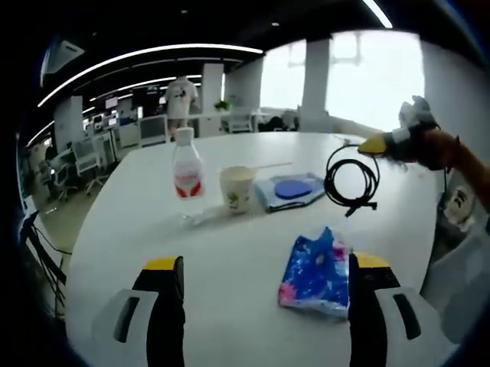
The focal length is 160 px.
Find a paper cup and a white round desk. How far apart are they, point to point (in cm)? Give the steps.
Paper cup: at (236, 188), depth ≈ 29.6 cm
White round desk: at (154, 229), depth ≈ 26.5 cm
Offset in the image plane ≈ 18.6 cm
Depth offset = 29.6 - 26.5 = 3.1 cm
Distance = √(offset in the image plane² + depth offset²) = √(18.6² + 3.1²) = 18.9 cm
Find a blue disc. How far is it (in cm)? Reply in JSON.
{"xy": [289, 188], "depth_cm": 41.6}
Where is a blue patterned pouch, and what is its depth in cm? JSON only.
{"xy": [315, 273], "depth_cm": 20.1}
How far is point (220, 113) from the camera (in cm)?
299.2
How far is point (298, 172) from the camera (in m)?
0.540
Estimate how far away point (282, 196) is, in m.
0.382
